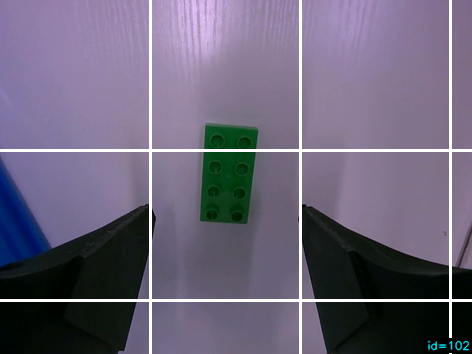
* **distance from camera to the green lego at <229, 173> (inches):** 6.9
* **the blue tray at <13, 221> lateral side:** left
